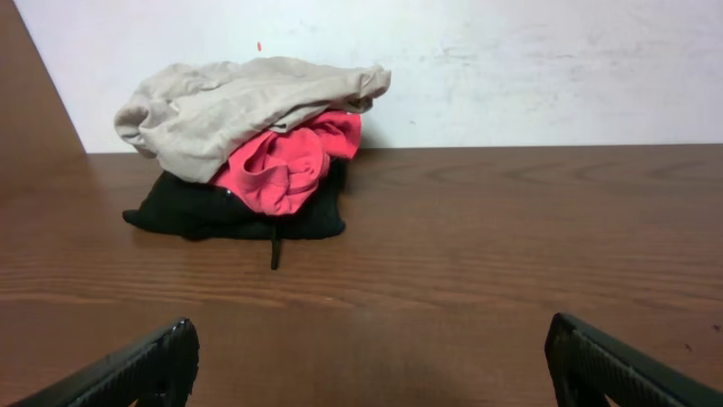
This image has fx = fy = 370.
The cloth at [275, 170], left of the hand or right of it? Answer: left
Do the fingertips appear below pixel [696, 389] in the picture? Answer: no
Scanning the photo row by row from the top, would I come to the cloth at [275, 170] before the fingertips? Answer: yes
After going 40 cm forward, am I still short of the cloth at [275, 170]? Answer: no
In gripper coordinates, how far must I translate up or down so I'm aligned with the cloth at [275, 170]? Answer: 5.2 cm down
